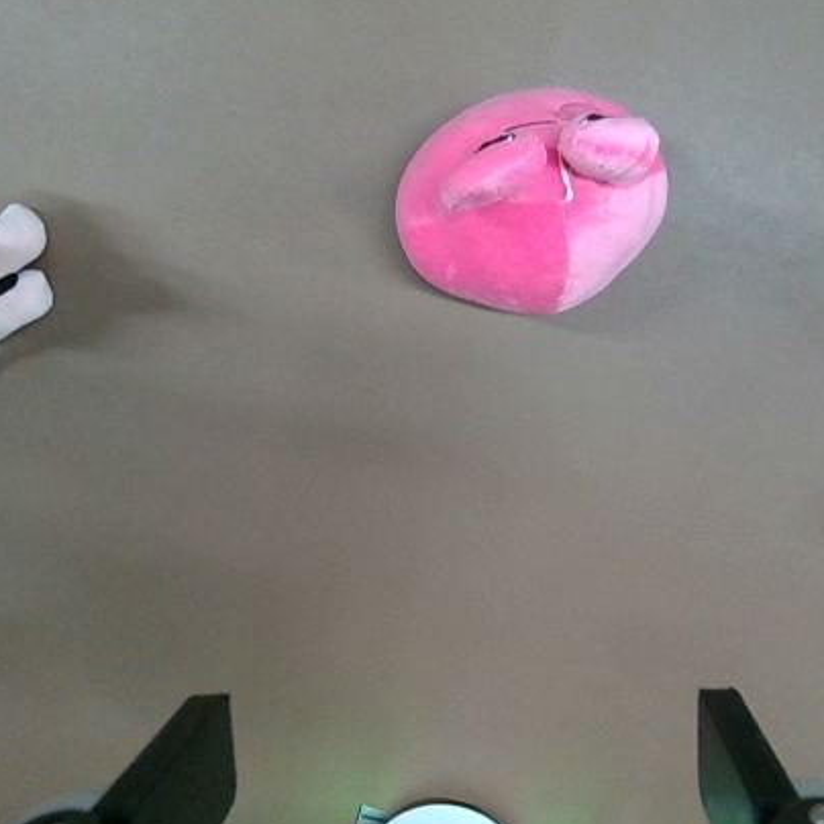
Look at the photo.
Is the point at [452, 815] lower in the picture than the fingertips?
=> Yes.
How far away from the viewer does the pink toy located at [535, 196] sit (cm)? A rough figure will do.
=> 48 centimeters.
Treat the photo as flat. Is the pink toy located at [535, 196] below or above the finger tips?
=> Above.
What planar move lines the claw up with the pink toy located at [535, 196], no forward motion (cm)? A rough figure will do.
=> 2 centimeters to the right; 15 centimeters up.
